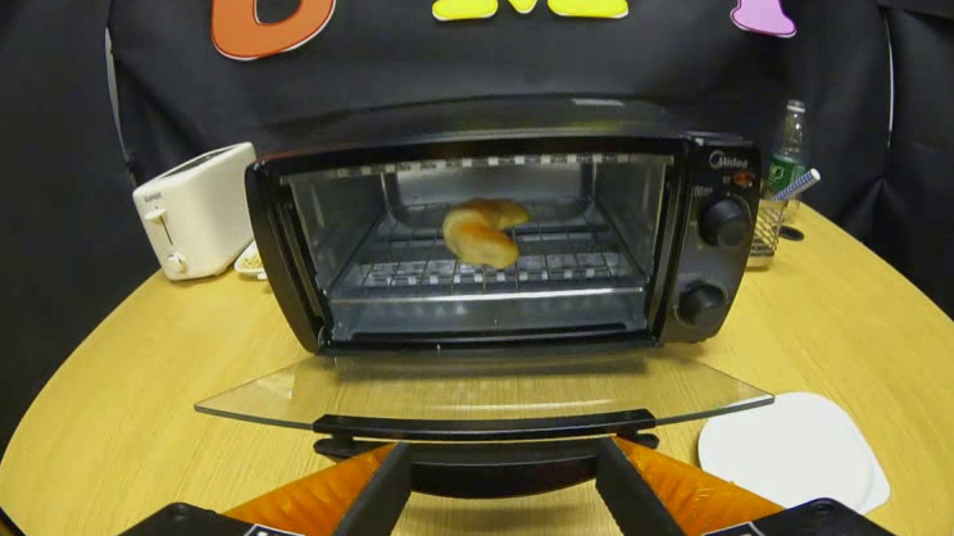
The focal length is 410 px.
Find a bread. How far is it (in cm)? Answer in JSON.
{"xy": [480, 232], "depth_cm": 32.2}
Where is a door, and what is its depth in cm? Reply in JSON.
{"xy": [484, 396], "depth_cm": 28.8}
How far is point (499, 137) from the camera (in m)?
0.220
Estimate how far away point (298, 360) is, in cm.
32.9
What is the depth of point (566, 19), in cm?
57.1
